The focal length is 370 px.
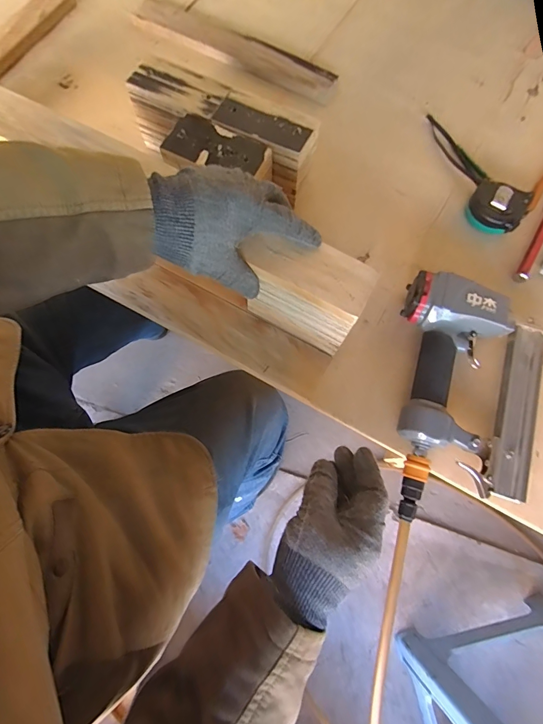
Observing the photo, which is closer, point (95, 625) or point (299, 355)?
point (95, 625)

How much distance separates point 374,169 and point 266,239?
283 millimetres

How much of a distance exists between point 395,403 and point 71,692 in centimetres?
41.6

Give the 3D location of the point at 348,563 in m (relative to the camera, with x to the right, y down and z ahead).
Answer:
(0.061, 0.159, 0.294)

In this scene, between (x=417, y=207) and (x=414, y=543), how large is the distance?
79.5cm

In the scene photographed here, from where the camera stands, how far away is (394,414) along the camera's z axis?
17.46 inches

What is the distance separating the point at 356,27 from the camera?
61.3 centimetres

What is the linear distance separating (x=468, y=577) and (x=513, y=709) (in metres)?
0.269

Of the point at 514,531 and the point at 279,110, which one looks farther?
the point at 514,531

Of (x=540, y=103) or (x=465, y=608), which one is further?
(x=465, y=608)

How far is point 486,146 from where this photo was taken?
1.775 ft

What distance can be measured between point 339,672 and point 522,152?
110.5 cm

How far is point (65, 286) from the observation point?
11.79 inches

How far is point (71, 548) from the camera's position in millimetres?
323

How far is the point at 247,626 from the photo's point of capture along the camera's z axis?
11.66 inches

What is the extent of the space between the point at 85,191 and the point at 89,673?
0.401 meters

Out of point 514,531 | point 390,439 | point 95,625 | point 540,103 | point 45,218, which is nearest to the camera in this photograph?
point 45,218

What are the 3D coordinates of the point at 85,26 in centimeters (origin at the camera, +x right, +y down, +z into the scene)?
(-30.3, -54.7, 60.1)

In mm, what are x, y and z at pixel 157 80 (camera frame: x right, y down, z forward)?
(-139, -344, 450)

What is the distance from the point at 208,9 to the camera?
24.56 inches

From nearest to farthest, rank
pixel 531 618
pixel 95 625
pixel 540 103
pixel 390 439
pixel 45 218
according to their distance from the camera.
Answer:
pixel 45 218
pixel 95 625
pixel 390 439
pixel 540 103
pixel 531 618

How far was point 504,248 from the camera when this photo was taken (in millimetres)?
487

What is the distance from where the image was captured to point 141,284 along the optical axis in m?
0.458
